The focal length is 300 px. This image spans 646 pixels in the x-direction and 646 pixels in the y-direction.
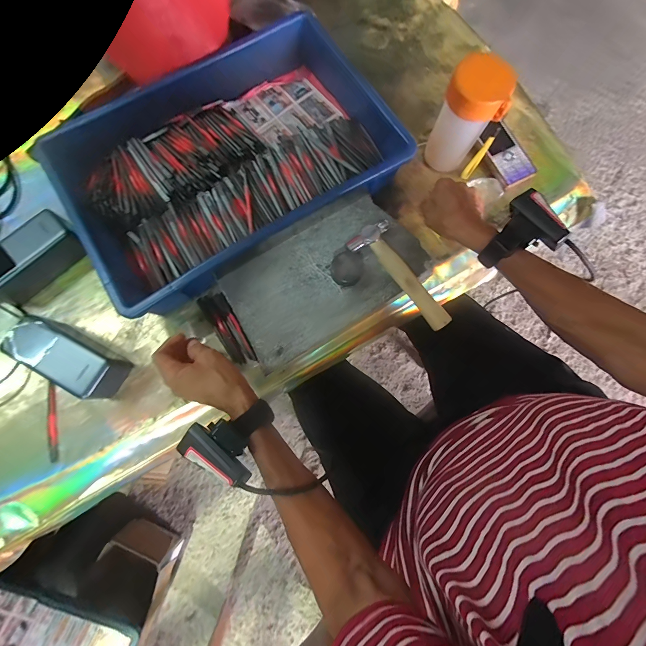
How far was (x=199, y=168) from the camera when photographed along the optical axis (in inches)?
16.69

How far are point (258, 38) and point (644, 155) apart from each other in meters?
1.405

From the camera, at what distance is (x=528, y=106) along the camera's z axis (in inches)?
18.54

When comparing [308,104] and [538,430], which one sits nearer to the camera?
[538,430]

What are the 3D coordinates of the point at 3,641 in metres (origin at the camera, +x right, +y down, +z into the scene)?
(-0.644, 0.641, 0.626)

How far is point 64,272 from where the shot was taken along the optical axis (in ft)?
1.427

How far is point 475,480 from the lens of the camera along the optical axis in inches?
10.81

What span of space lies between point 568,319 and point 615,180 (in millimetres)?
1182

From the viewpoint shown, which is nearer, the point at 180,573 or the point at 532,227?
the point at 532,227

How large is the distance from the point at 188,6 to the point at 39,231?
344 millimetres

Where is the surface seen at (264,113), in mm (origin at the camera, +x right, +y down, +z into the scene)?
(-93, -334, 480)

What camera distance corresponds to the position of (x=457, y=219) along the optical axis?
0.379m

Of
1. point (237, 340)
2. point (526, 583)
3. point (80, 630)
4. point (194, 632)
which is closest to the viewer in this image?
point (526, 583)

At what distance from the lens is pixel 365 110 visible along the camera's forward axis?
0.432 meters

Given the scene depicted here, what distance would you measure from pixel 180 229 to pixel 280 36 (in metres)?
0.330

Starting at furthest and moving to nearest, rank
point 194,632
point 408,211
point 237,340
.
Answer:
1. point 194,632
2. point 408,211
3. point 237,340

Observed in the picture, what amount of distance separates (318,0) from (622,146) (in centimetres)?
120.9

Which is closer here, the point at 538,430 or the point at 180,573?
the point at 538,430

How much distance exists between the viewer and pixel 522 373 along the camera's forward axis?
0.446 metres

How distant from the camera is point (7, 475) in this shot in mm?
386

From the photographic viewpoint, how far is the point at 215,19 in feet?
1.328

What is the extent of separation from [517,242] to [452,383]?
0.238 meters

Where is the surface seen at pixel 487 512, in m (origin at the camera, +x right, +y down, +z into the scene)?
(0.127, 0.146, 0.238)
